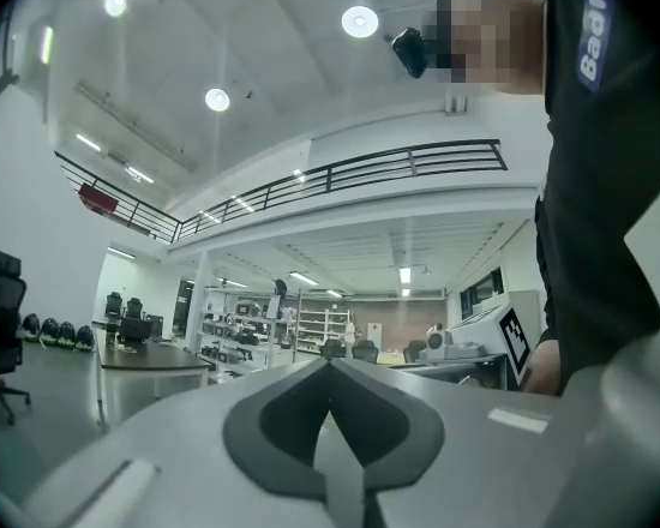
<question>Let me know the depth of pixel <270, 179>. In m, please. Just the number.</question>
<answer>4.35</answer>
<question>How far do you reckon pixel <252, 115> is from pixel <349, 135> in m? Just the number.</question>
<answer>2.20</answer>
<question>In three-dimensional space, how far apart are pixel <227, 211> and pixel <291, 195> in m? Just the number.</question>
<answer>1.74</answer>
<question>What distance is pixel <329, 142> from the camera at in m? Just the number.</question>
<answer>3.49</answer>
